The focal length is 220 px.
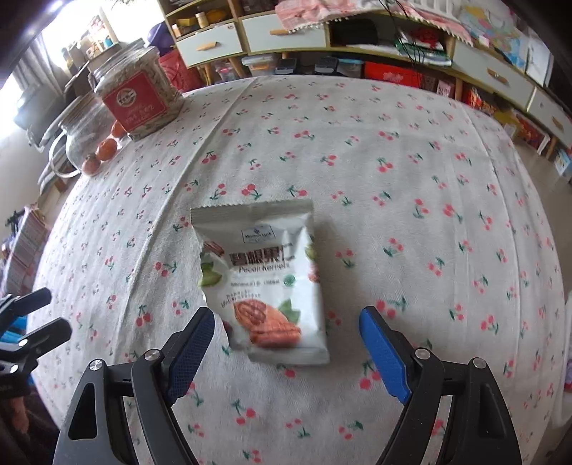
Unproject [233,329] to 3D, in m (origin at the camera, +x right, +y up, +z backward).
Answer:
(-0.030, -0.043, -0.113)

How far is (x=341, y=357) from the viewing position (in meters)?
0.109

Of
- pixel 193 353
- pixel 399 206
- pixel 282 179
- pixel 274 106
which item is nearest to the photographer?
pixel 193 353

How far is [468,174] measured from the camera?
0.140 metres

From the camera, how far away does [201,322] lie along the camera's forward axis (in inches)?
3.78

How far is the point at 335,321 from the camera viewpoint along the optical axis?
118mm

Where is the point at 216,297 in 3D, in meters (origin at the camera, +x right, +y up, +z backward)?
(-0.043, -0.027, -0.126)

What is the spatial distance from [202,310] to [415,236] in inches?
5.39

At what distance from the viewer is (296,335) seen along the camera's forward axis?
0.325 ft

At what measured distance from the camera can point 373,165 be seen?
0.518ft

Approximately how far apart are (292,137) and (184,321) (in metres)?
0.177

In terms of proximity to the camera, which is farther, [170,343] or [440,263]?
[440,263]

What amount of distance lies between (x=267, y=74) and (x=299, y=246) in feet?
3.822

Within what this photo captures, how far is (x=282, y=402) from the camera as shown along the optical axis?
0.103 m

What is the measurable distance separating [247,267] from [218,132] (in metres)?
0.159

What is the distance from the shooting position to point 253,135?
19.5cm

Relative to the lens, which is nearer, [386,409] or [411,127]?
[386,409]

